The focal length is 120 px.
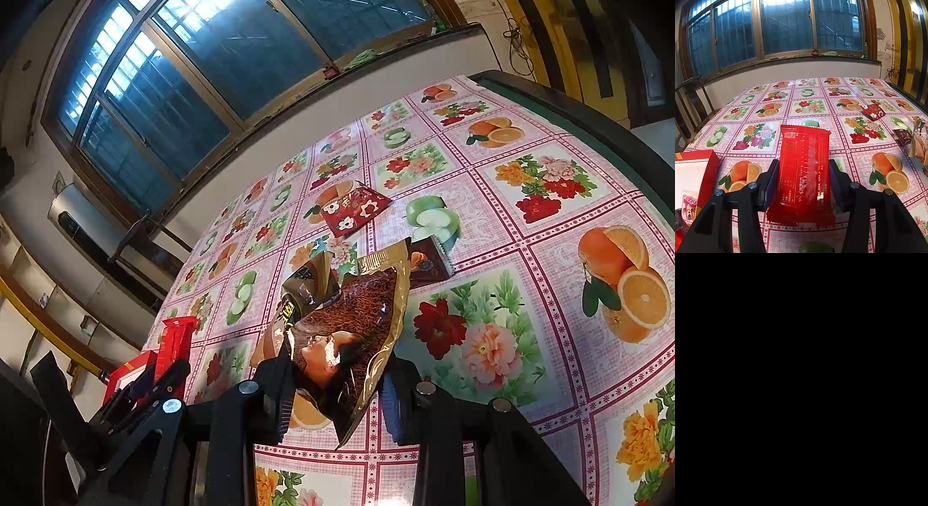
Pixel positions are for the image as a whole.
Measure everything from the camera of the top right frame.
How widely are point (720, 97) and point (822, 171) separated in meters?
1.69

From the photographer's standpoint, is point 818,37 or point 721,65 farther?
point 721,65

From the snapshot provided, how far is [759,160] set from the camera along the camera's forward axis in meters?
0.20

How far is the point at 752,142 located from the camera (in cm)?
24.0

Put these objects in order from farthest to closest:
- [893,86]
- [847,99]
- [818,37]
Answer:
[818,37] → [893,86] → [847,99]

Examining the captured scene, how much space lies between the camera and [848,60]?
1.08m

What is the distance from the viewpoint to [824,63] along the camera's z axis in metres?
1.12

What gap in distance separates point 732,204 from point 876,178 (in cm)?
18.4

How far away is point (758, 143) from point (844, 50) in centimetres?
137.3

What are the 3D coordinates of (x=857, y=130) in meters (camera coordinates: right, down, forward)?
(0.119, 0.007, 0.238)

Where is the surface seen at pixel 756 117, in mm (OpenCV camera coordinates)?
(-130, -27, 329)

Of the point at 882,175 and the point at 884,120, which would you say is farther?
the point at 884,120

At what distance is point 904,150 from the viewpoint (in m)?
0.17

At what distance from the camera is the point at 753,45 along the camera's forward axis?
113.1 centimetres

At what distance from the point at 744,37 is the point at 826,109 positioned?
1529 mm

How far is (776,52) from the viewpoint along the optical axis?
45.94 inches

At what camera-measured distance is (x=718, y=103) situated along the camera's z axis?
52.86 inches

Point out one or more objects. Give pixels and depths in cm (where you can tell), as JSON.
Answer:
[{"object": "red box", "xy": [678, 175]}, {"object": "flowered tablecloth", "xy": [769, 109], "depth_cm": 35.8}, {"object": "dark rail", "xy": [921, 105]}, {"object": "wooden chair", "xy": [693, 97]}, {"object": "small dark packet", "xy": [903, 136], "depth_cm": 18.0}, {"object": "red flowered packet", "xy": [873, 112], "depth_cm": 26.9}]
